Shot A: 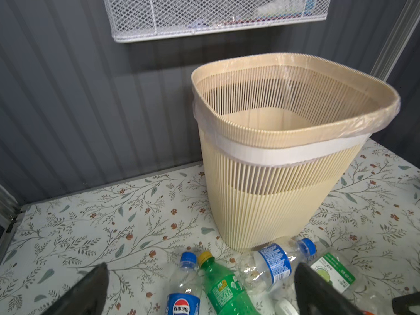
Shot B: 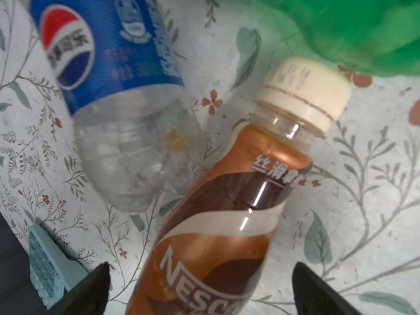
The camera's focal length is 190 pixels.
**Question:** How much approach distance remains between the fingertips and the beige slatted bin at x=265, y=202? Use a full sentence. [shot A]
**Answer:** Measured along the approach axis, the fingertips are short of the beige slatted bin at x=265, y=202 by 0.160m.

